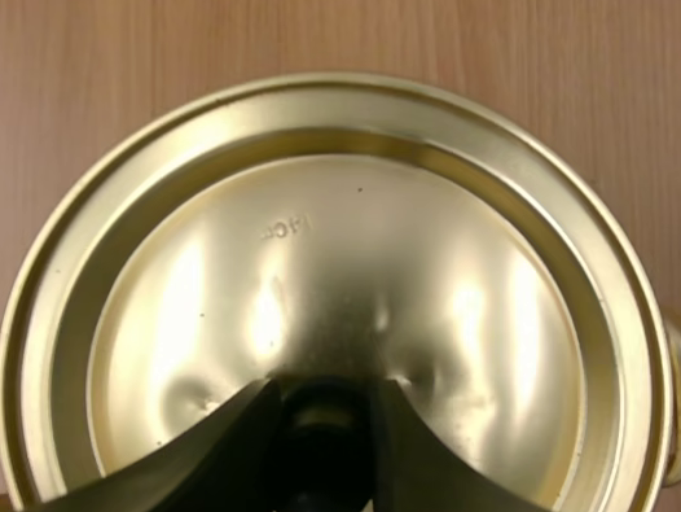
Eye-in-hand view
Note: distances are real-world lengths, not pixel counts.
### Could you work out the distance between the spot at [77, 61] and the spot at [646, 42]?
I'd say 25.3cm.

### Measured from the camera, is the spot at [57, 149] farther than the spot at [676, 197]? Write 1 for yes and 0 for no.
1

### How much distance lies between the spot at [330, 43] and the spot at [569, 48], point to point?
Roughly 10.4cm in a straight line.

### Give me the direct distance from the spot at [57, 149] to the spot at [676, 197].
It comes to 27.7cm.

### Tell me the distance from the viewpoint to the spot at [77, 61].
The camera is 24.0cm from the spot at [77, 61].

